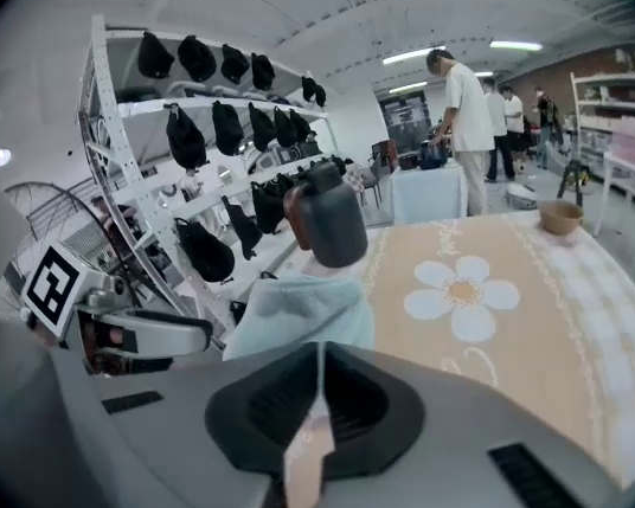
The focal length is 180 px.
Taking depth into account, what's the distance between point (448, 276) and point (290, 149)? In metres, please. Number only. 1.573
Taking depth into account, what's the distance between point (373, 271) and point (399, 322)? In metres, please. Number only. 0.135
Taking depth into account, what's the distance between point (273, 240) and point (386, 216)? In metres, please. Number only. 1.999
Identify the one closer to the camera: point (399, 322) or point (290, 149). point (399, 322)
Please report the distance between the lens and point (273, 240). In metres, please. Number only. 0.927
